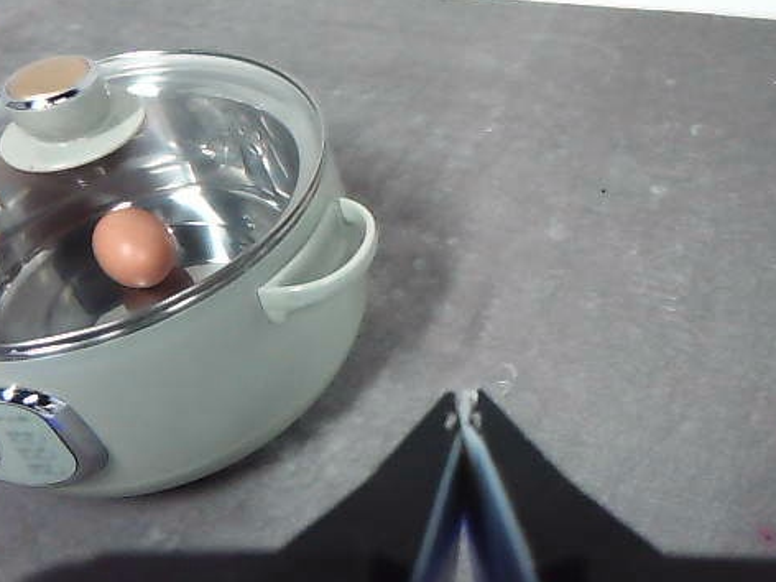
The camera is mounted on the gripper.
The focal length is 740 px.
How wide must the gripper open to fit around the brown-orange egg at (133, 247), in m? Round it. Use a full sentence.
To grasp the brown-orange egg at (133, 247), the gripper must open about 0.05 m.

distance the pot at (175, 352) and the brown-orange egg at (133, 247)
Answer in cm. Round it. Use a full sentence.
The pot at (175, 352) and the brown-orange egg at (133, 247) sit about 12 cm from each other.

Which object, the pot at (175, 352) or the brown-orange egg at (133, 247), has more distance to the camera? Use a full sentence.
Of the pot at (175, 352) and the brown-orange egg at (133, 247), the camera is farther from the brown-orange egg.

